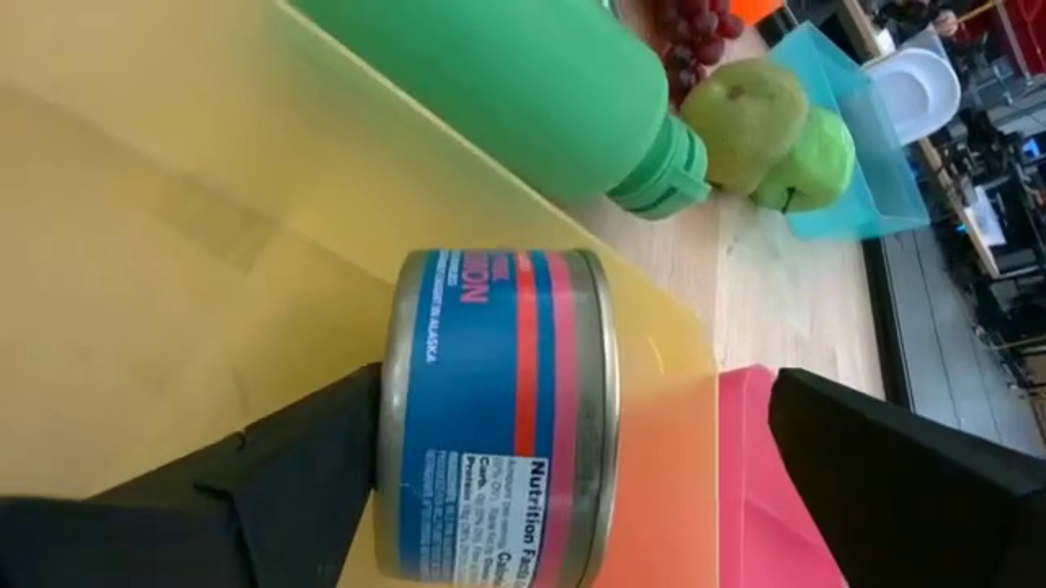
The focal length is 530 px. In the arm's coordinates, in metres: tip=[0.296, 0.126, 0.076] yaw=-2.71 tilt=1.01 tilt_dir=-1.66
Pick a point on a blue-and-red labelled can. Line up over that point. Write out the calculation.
Blue-and-red labelled can: pixel (492, 415)
Spot straight below the gripper: (576, 385)
Offset right in the image: about -0.021 m
Offset up in the image: about -0.009 m
Image right, in the arm's axes = (cos(yaw), sin(yaw)) = (cos(-2.71), sin(-2.71)) = (-0.908, -0.418)
Image up, in the arm's axes = (-sin(yaw), cos(yaw)) = (0.418, -0.908)
Move = offset right * image right + offset up * image up = -0.021 * (-0.908, -0.418) + (-0.009) * (0.418, -0.908) = (0.015, 0.017) m
Goal = tip + move = (0.296, 0.126) + (0.015, 0.017) = (0.311, 0.143) m
Distance to move = sqrt(0.015^2 + 0.017^2) = 0.023 m
Lined up already (within 0.02 m)? 0.023 >= 0.02, so no
